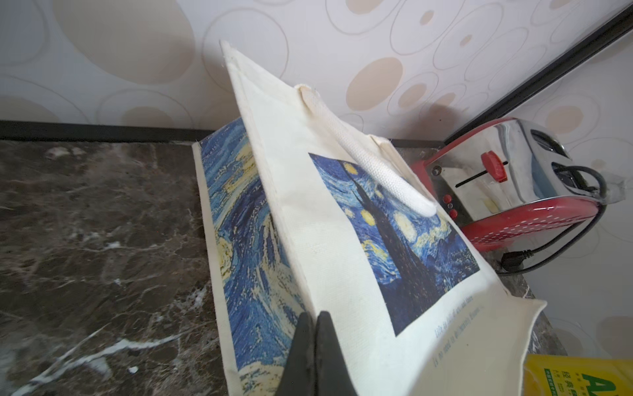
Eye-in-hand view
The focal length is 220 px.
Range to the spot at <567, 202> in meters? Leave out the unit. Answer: 0.315
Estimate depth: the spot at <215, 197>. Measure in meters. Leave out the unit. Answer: 0.199
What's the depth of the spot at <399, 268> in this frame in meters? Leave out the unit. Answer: 0.167
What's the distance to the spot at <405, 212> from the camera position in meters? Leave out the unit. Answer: 0.221
